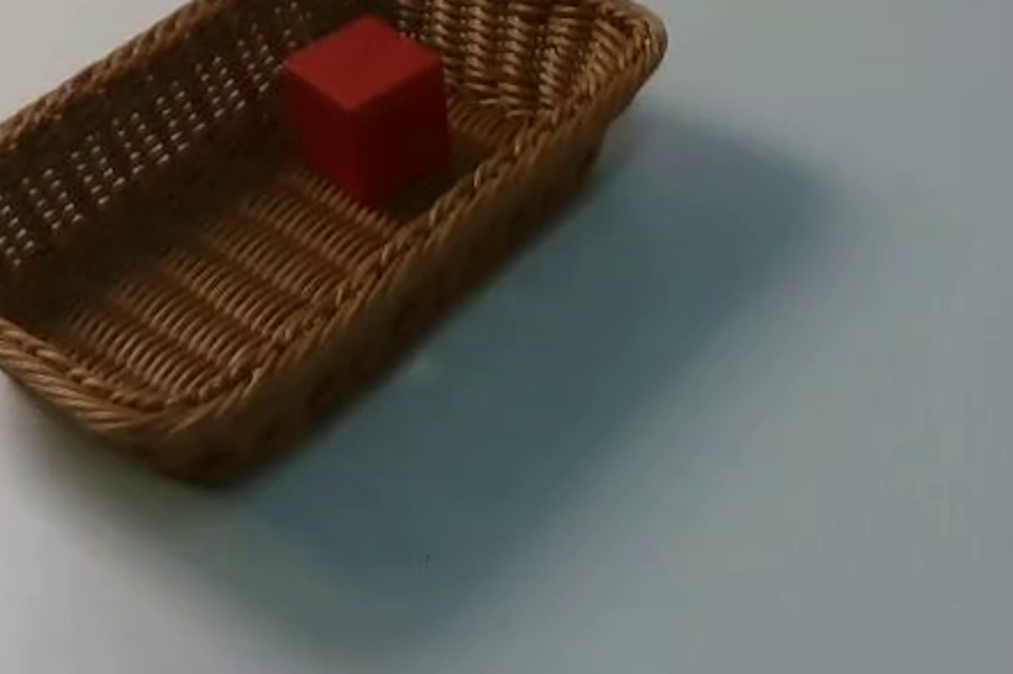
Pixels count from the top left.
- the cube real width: 73 mm
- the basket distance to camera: 487 mm
